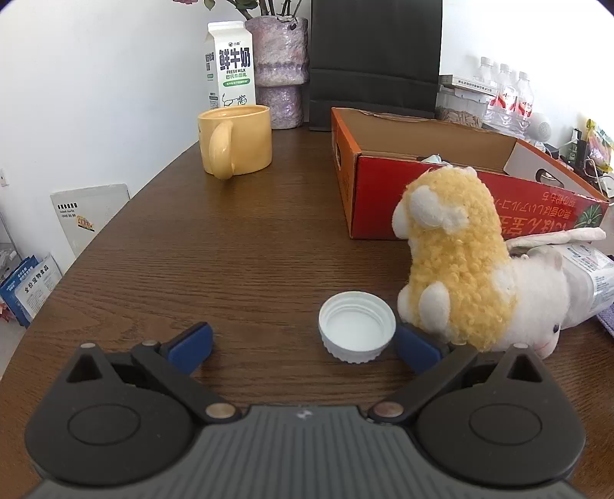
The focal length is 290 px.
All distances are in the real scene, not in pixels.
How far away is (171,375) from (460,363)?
0.088 metres

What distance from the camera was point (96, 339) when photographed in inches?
5.75

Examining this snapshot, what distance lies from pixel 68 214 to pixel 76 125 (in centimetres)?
37.0

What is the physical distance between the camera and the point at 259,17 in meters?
0.382

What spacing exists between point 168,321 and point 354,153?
167mm

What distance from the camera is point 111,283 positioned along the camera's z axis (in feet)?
0.616

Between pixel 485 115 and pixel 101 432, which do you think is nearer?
pixel 101 432

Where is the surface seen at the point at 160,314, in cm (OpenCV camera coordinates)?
(-9.4, 3.8, 16.7)

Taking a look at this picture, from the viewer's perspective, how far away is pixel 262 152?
0.346 m

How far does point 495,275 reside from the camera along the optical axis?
0.110 m

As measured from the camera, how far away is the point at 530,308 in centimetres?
11.3

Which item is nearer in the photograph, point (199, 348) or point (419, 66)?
point (199, 348)

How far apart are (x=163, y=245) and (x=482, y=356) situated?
0.240 metres

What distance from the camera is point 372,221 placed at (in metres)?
0.219

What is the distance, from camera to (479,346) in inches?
4.28

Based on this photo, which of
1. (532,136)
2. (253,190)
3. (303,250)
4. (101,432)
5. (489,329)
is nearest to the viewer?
(101,432)

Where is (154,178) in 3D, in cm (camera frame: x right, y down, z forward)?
(-20.9, -10.8, 34.8)
